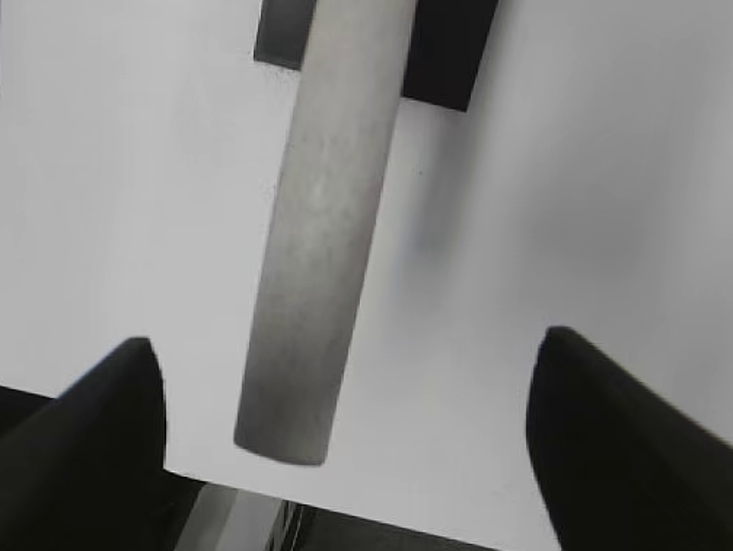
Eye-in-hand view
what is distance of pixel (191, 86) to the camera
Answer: 26 centimetres
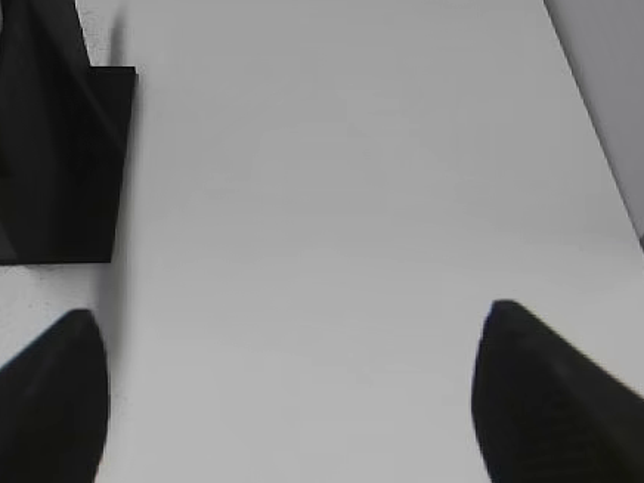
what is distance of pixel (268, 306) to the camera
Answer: 41 centimetres
